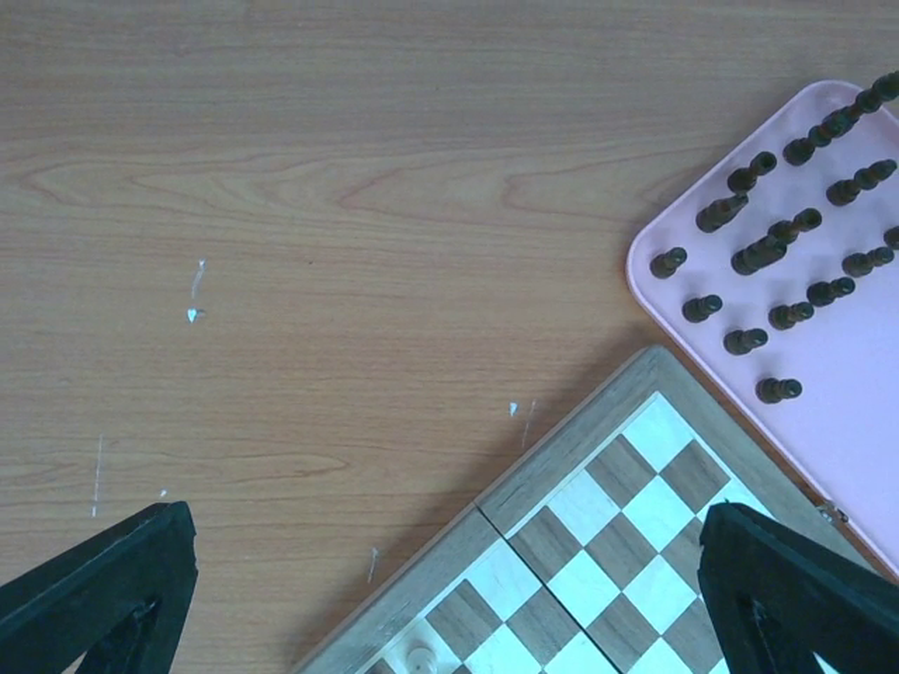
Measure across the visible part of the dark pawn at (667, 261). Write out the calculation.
Physical size: about 2.5 cm
Opposite edges: (654, 275), (682, 247)
Apparent size = sqrt((682 - 654)^2 + (275 - 247)^2) = 40 px
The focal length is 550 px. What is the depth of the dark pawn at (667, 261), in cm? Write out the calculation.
Depth = focal length * physical size / apparent size = 550 * 2.5 / 40 = 34.4 cm
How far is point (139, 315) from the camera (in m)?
0.337
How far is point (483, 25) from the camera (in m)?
0.381
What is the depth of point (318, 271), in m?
0.346
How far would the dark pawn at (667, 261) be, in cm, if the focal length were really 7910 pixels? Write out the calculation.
Depth = focal length * physical size / apparent size = 7910 * 2.5 / 40 = 494.4 cm
